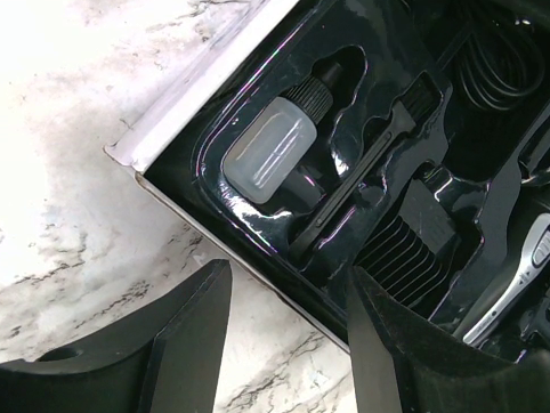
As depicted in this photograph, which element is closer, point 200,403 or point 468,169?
point 200,403

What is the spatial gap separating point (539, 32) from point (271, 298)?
0.565 ft

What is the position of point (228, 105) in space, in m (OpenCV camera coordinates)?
(-0.013, -0.029, 0.130)

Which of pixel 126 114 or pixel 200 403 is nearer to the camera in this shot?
pixel 200 403

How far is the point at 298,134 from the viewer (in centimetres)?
14.4

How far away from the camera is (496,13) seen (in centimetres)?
18.8

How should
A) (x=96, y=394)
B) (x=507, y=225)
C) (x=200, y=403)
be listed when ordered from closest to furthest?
(x=96, y=394) < (x=200, y=403) < (x=507, y=225)

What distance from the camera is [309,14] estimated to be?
0.14 meters

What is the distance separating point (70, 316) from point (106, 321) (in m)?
0.01

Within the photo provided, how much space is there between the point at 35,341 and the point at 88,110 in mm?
89

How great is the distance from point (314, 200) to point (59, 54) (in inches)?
4.01

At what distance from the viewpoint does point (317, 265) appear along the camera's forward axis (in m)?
0.15

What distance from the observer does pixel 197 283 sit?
12.1cm

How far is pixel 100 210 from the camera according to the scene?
0.569ft

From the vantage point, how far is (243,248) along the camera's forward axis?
0.14 m

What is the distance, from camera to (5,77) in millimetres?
155

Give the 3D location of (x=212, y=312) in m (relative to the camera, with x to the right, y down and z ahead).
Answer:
(-0.017, 0.030, 0.126)

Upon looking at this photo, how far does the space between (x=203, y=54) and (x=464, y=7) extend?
0.11 m

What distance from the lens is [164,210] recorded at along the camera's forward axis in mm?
183

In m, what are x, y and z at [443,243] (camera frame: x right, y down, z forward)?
(0.071, 0.016, 0.184)

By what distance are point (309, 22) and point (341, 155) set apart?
4.3 centimetres

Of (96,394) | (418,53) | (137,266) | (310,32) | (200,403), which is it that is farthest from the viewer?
(137,266)

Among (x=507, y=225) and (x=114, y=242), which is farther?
(x=507, y=225)
